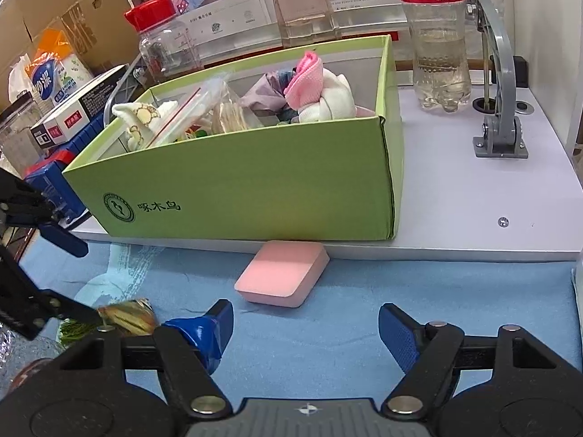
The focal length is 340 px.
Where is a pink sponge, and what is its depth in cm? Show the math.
Position in the image: (283, 275)
Edge pixels: (261, 304), (303, 241)
Apparent span = sqrt((303 - 261)**2 + (304 - 241)**2) = 76 px
Real span ~ 5.0 cm
Depth = focal length * real span / apparent span = 340 * 5.0 / 76 = 22.4 cm
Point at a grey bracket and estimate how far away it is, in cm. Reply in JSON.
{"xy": [502, 79], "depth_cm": 19.2}
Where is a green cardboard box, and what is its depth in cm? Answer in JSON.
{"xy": [245, 183], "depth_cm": 20.3}
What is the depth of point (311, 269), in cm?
21.1
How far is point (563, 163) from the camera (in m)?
0.219
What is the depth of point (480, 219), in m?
0.208
